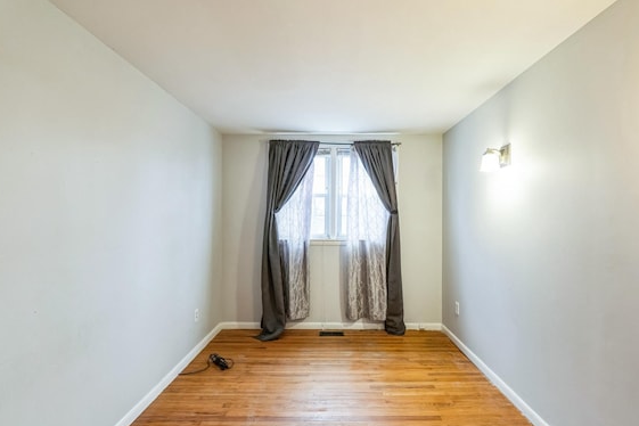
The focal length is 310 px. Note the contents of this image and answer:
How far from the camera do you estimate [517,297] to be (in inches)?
82.1

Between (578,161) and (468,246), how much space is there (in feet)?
4.78

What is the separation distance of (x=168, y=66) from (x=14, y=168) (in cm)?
112

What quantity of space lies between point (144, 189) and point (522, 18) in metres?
2.42

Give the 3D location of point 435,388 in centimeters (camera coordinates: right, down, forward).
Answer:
(90, 136, 232)

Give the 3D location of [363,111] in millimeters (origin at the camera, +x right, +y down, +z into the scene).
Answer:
(408, -920, 2825)

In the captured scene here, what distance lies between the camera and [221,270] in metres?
3.65

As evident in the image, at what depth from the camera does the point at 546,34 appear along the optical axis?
1.64 meters

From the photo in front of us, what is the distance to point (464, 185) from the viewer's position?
303 centimetres

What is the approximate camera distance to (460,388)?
2.31 meters

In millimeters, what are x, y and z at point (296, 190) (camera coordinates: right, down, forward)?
(-256, -253, 3611)

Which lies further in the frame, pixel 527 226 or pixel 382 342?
pixel 382 342

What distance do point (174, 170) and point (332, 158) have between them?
174cm

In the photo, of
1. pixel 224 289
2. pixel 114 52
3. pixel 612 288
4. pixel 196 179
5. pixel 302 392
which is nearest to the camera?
pixel 612 288

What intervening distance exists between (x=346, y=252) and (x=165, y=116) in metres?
2.23

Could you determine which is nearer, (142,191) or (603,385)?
(603,385)

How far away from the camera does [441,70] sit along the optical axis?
204 cm

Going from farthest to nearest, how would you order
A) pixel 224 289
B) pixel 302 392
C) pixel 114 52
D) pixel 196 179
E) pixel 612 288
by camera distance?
pixel 224 289 > pixel 196 179 > pixel 302 392 > pixel 114 52 > pixel 612 288

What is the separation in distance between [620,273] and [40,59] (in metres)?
2.76

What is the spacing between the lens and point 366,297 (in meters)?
3.56

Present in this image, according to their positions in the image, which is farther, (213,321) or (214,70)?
(213,321)

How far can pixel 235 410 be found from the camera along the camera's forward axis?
6.87 ft

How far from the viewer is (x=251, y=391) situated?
233 cm
